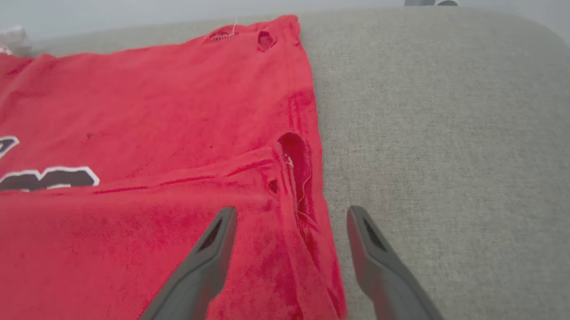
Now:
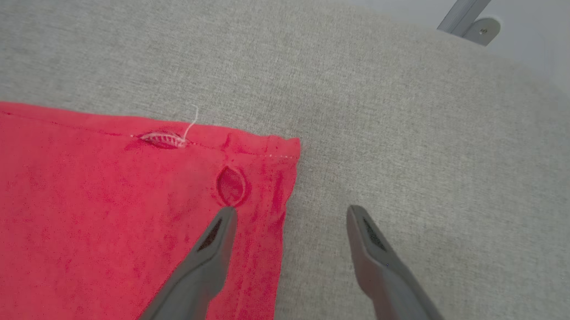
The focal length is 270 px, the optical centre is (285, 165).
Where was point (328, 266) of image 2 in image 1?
[344, 158]
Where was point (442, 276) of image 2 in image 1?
[444, 145]
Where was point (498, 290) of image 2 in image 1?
[502, 145]
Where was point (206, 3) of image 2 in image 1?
hidden
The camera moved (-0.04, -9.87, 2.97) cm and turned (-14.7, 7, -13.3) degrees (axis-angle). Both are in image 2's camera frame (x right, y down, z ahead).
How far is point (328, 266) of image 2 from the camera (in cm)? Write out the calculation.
Match in image 1: (344, 158)
Lens distortion: small
Without the rotation = (344, 158) rotated by (14.7, -7, 13.3) degrees = (320, 98)
Disparity in y = 98 - 266 = -168 px
Pixels from centre = 98 - 165 = -67 px
Depth = (focal length · move down - pixels from centre · move ahead) / disparity = (270 · (-9.87) - (-67) · 2.97) / (-168) = (-2664.9 - (-198.99)) / (-168) = -2465.91 / (-168) = 14.7 cm
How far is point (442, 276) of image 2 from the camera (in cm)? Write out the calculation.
Match in image 1: (444, 145)
Lens distortion: small
Without the rotation = (444, 145) rotated by (14.7, -7, 13.3) degrees = (415, 110)
Disparity in y = 110 - 276 = -166 px
Pixels from centre = 110 - 165 = -55 px
Depth = (focal length · move down - pixels from centre · move ahead) / disparity = (270 · (-9.87) - (-55) · 2.97) / (-166) = (-2664.9 - (-163.35)) / (-166) = -2501.55 / (-166) = 15.1 cm
